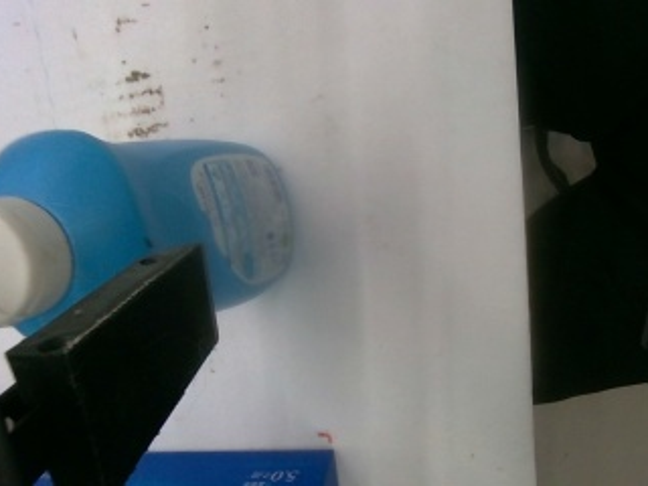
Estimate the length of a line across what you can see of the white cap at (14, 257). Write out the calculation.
Physical size ~ 3.2 cm
Opposite edges: (14, 197), (14, 325)
Apparent size = 325 - 197 = 128 px
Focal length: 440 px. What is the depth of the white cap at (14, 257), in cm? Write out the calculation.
Depth = focal length * physical size / apparent size = 440 * 3.2 / 128 = 11.0 cm
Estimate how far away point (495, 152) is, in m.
0.272
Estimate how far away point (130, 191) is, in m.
0.133
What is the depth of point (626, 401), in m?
0.987
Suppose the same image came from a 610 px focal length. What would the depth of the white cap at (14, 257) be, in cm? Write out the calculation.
Depth = focal length * physical size / apparent size = 610 * 3.2 / 128 = 15.2 cm
